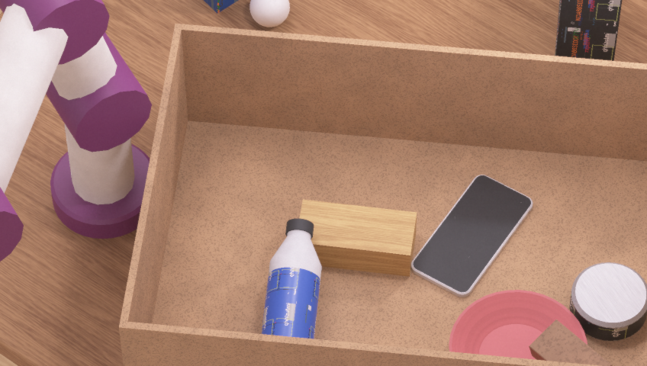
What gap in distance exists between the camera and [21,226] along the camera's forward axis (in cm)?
262.3

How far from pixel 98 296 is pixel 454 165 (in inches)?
17.05

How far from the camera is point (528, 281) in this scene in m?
2.985

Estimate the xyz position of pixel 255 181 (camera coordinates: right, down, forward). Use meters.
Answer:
(-0.077, -0.002, 3.065)

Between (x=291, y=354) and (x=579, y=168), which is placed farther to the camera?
(x=579, y=168)

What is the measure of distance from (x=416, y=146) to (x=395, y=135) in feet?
0.088

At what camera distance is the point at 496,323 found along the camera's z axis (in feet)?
9.663

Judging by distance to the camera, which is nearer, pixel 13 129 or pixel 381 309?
pixel 13 129

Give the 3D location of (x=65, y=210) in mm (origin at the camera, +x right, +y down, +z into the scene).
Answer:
(-286, 31, 3006)

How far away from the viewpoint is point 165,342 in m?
2.767

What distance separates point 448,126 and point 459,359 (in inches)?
16.38

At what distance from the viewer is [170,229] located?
3027mm

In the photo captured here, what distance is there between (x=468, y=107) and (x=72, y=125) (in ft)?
1.527

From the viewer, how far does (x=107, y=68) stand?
111.60 inches

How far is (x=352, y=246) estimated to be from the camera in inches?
116.61

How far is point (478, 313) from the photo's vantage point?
2.941 metres

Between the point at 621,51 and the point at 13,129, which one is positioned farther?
the point at 621,51
